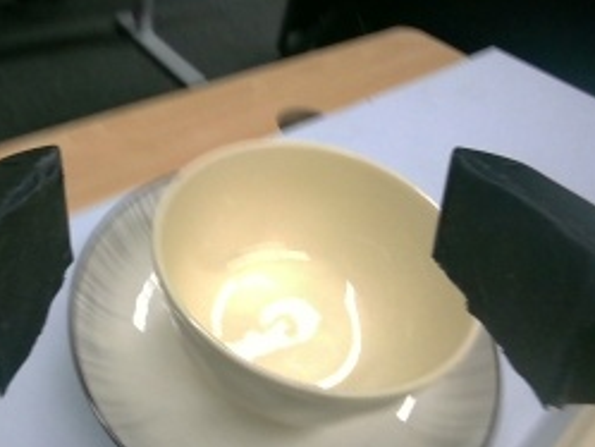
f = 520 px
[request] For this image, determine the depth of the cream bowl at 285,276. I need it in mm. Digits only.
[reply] 269
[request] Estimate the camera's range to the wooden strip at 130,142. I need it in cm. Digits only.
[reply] 35.7
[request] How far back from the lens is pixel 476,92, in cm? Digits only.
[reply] 47.7
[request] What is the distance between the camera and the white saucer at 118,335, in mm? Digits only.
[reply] 217
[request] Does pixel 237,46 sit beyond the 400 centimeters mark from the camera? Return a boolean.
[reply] False
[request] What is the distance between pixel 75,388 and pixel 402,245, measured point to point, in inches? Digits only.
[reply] 6.0
